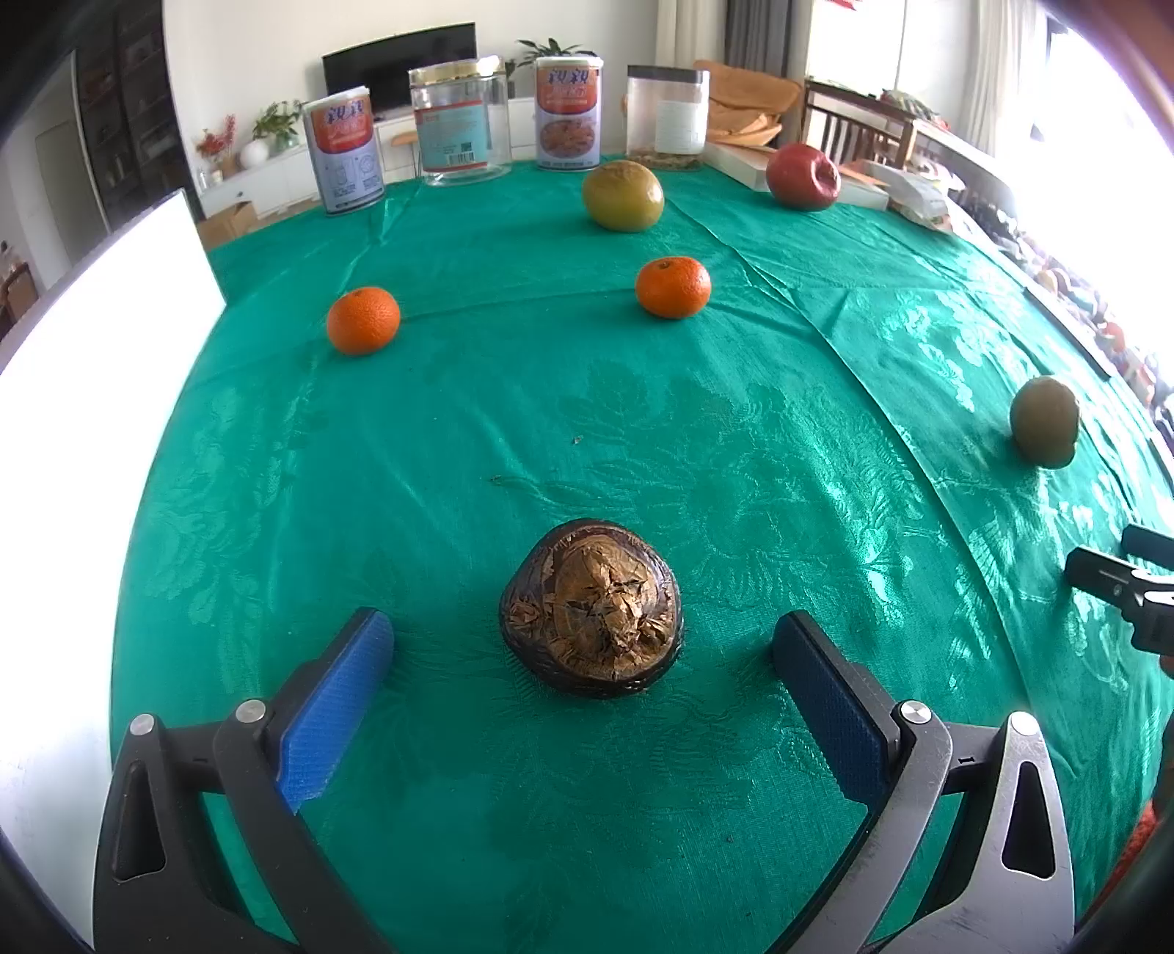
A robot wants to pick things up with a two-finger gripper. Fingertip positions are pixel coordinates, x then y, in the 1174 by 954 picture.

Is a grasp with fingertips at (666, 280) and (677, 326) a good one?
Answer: Yes

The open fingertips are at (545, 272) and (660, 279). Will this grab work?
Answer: No

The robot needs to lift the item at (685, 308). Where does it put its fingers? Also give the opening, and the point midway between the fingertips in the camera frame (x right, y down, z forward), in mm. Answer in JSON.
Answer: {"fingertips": [[609, 299], [732, 308]], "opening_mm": 58, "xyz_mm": [41, -84, 194]}

